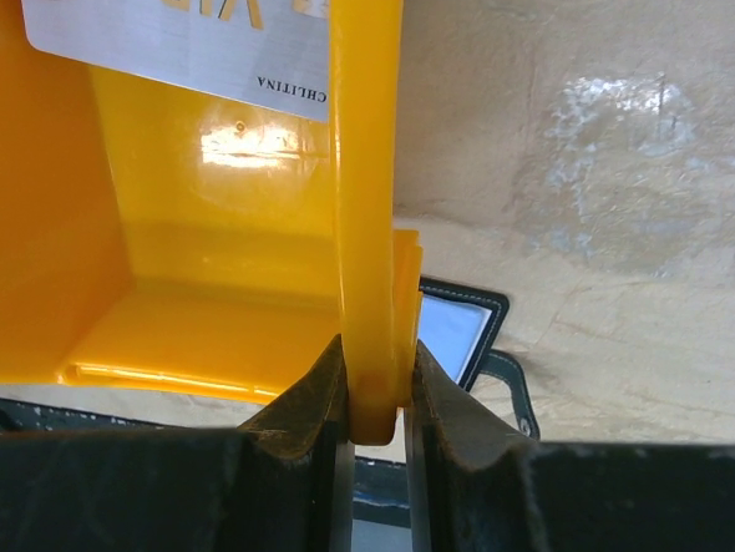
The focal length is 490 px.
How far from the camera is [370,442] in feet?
0.36

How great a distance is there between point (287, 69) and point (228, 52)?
0.048 feet

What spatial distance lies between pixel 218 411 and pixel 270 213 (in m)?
0.23

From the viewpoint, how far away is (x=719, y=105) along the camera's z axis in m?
0.15

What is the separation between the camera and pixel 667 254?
192 mm

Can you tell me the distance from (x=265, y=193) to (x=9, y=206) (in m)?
0.07

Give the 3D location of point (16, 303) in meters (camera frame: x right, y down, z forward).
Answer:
(-0.101, 0.008, 0.144)

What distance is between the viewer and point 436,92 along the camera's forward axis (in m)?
0.17

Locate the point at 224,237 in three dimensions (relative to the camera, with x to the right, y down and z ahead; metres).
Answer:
(-0.054, -0.014, 0.187)

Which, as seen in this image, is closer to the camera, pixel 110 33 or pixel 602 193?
pixel 110 33

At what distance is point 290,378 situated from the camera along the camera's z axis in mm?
156

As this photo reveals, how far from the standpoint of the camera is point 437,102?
16.7 centimetres

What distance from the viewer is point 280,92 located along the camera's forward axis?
0.406 ft

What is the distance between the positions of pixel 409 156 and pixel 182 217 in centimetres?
8.8

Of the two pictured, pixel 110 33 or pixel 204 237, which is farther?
pixel 204 237

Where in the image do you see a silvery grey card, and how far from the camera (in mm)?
(166, 38), 122 mm

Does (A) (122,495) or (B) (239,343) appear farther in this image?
(B) (239,343)

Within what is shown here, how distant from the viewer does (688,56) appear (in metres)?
0.14
